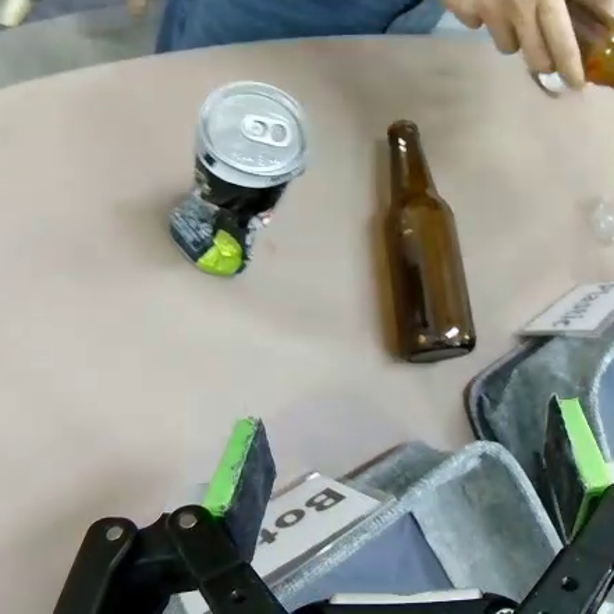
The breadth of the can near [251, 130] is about 4.4 centimeters.
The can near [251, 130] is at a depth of 22.4 centimeters.
